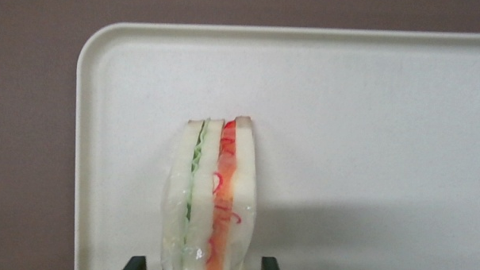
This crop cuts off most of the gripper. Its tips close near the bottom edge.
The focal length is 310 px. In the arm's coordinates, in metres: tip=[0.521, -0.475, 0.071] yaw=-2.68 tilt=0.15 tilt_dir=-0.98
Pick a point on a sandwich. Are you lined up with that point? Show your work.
Sandwich: at (207, 238)
Going straight down, the gripper lands at: (205, 269)
Error right in the picture ~ 0.002 m
Error up in the picture ~ 0.019 m
Picture right, in the arm's axes = (cos(yaw), sin(yaw)) = (cos(-2.68), sin(-2.68)) = (-0.895, -0.445)
Picture up, in the arm's axes = (-sin(yaw), cos(yaw)) = (0.445, -0.895)
Move = error right * picture right + error up * picture up = 0.002 * (-0.895, -0.445) + 0.019 * (0.445, -0.895) = (0.007, -0.018) m
Target = tip + move = (0.521, -0.475) + (0.007, -0.018) = (0.528, -0.493) m
Length of the move = sqrt(0.007**2 + (-0.018)**2) = 0.019 m
Lined up (within 0.02 m)? 0.019 < 0.02, so yes
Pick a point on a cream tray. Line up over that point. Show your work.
Cream tray: at (370, 134)
Going straight down, the gripper lands at: (205, 269)
Error right in the picture ~ 0.115 m
Error up in the picture ~ 0.077 m
Picture right, in the arm's axes = (cos(yaw), sin(yaw)) = (cos(-2.68), sin(-2.68)) = (-0.895, -0.445)
Picture up, in the arm's axes = (-sin(yaw), cos(yaw)) = (0.445, -0.895)
Move = error right * picture right + error up * picture up = 0.115 * (-0.895, -0.445) + 0.077 * (0.445, -0.895) = (-0.069, -0.120) m
Target = tip + move = (0.521, -0.475) + (-0.069, -0.120) = (0.452, -0.595) m
Length of the move = sqrt((-0.069)**2 + (-0.120)**2) = 0.138 m
Lined up before the move (within 0.02 m)? 0.138 >= 0.02, so no
